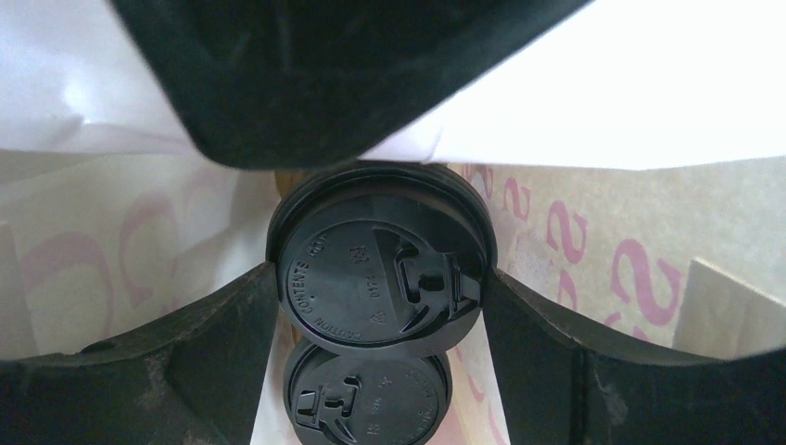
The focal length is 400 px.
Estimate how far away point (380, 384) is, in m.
0.175
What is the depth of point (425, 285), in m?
0.144
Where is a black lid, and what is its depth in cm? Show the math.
Position in the image: (359, 402)
Opposite edges: (285, 390), (448, 407)
Size in the image = √((448 - 285)² + (407 - 390)²) = 164 px
True size ≈ 7.2 cm
Depth = focal length · true size / size in the image = 400 · 7.2 / 164 = 17.6 cm
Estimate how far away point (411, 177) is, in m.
0.142
